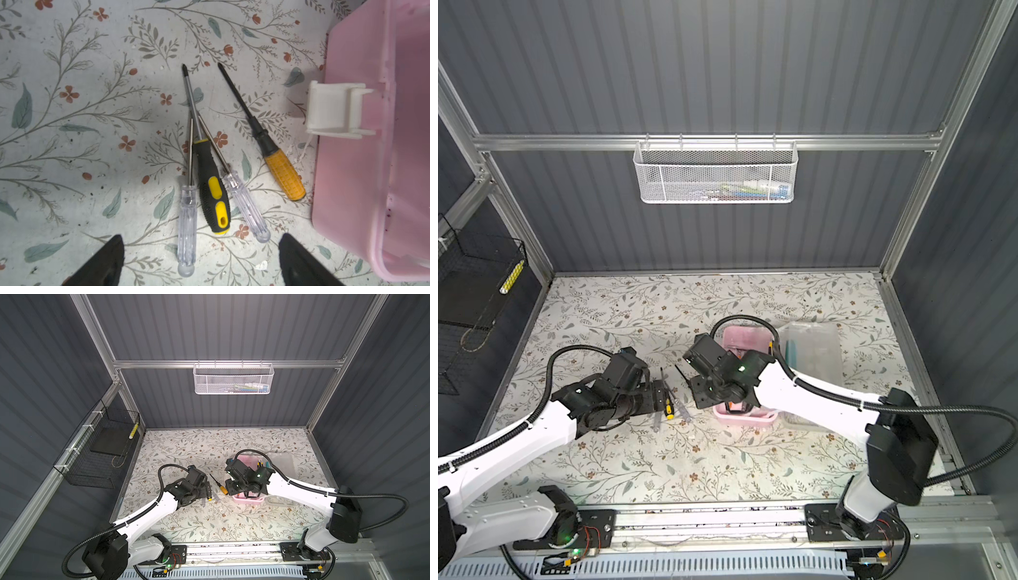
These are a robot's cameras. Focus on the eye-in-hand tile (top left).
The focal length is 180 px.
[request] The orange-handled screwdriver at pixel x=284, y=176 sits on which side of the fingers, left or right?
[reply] Pretty sure it's right.
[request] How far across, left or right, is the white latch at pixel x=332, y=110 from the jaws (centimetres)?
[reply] Roughly 13.0 cm right for the white latch at pixel x=332, y=110.
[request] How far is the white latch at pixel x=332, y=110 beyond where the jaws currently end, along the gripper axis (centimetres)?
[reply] About 10.6 cm, forward only.
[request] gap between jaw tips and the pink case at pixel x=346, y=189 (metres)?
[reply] approx 0.168 m
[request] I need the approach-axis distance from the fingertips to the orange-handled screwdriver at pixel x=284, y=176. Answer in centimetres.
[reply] Close to 9.1 cm.
